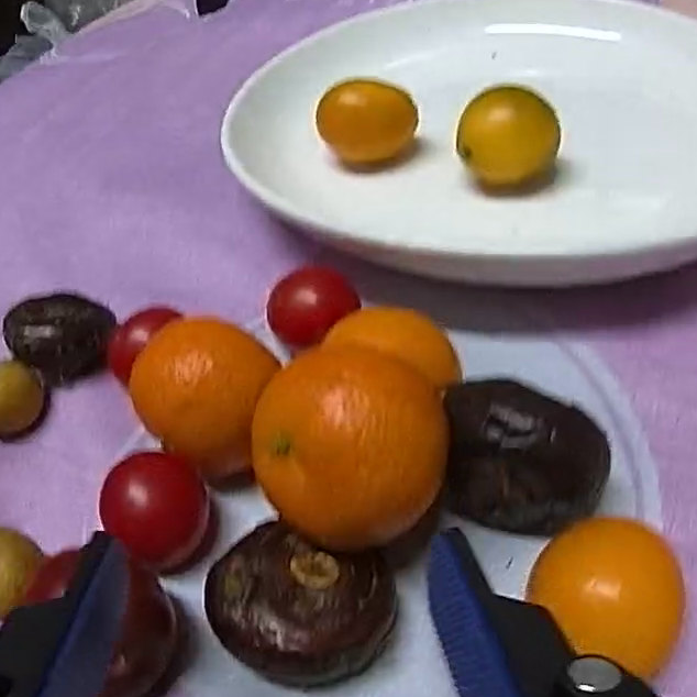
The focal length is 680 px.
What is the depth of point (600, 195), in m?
0.232
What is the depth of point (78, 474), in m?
0.209
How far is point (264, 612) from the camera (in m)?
0.139
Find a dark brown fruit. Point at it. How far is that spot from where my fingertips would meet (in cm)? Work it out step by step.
Where the fingertips would meet: at (287, 560), depth ≈ 12.9 cm
Dark brown fruit: at (301, 616), depth ≈ 13.7 cm
Ahead = object depth - fingertip depth = 13.7 - 12.9 = 0.8 cm
Right of the fingertips ≈ 0.3 cm
Down from the fingertips ≈ 1.5 cm
Total distance = √(ahead² + right² + down²) = √(0.8² + 0.3² + 1.5²) = 1.7 cm
